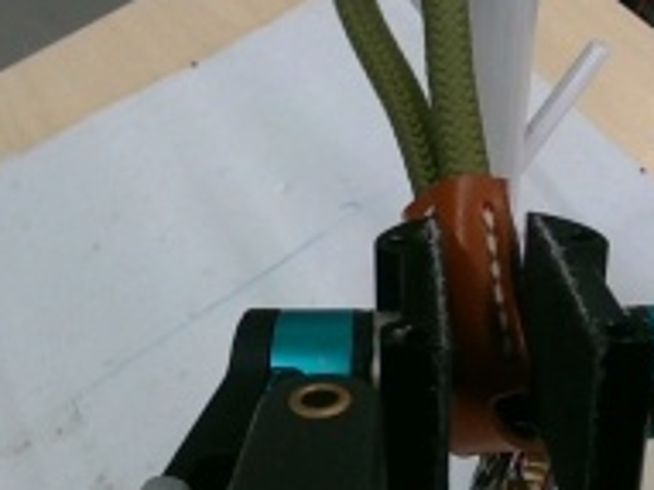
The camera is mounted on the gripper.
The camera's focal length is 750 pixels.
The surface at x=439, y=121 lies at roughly 12 cm from the camera.
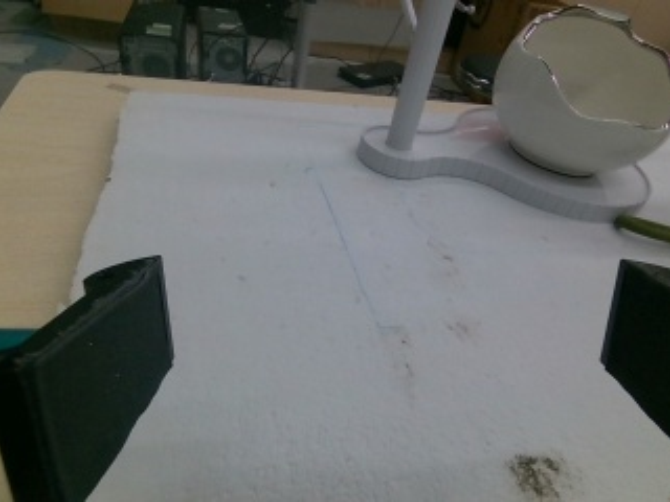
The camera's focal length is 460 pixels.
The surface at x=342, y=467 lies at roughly 17 cm from the camera.
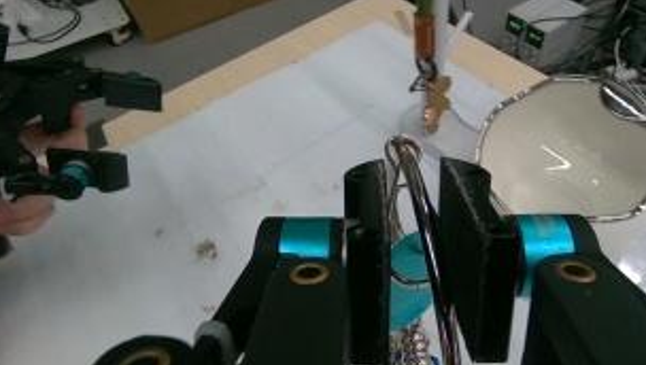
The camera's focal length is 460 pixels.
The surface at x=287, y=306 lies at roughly 6 cm from the camera.
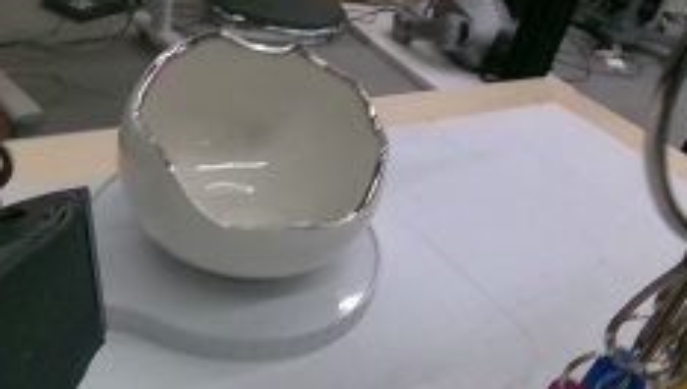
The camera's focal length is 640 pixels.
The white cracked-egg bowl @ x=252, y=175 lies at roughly 38 cm from the camera.
